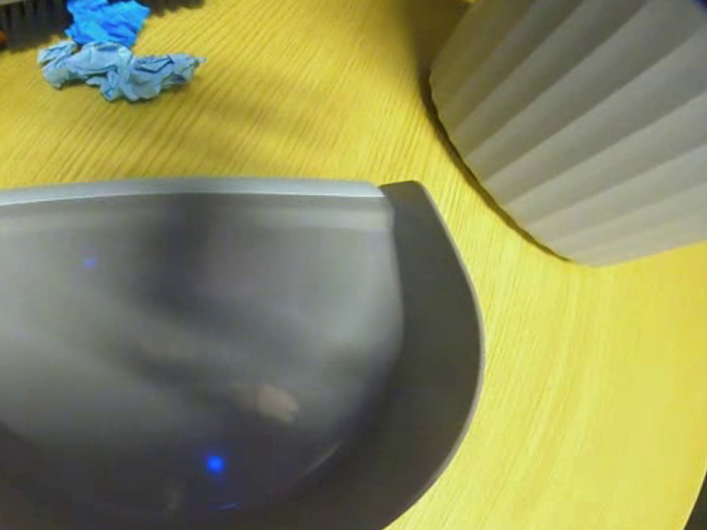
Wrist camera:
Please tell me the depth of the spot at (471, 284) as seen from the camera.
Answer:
0.155 meters
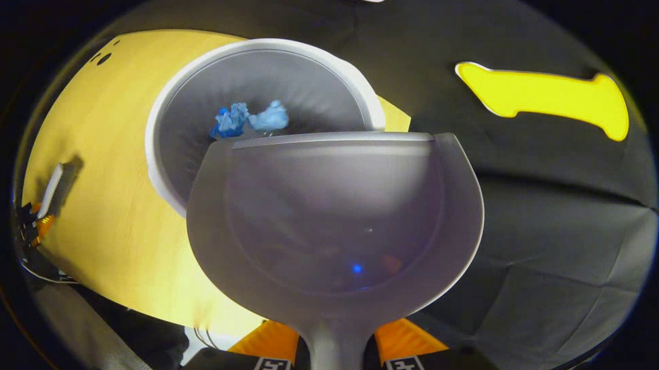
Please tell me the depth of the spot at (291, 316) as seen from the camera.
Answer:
0.100 meters
